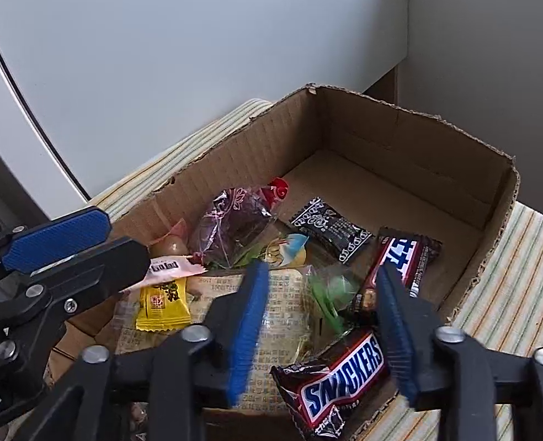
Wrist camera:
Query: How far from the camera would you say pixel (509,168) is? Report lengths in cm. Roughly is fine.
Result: roughly 15 cm
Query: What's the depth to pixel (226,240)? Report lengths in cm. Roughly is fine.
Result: roughly 20 cm
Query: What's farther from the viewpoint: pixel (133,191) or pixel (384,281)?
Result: pixel (133,191)
